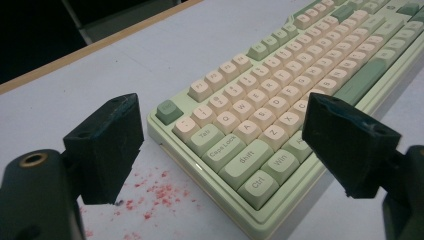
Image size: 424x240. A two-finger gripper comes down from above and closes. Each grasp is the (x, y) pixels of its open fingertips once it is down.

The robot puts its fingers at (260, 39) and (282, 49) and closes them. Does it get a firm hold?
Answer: Yes

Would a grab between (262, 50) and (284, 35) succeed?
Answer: No

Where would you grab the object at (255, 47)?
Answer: [[251, 37], [294, 52]]

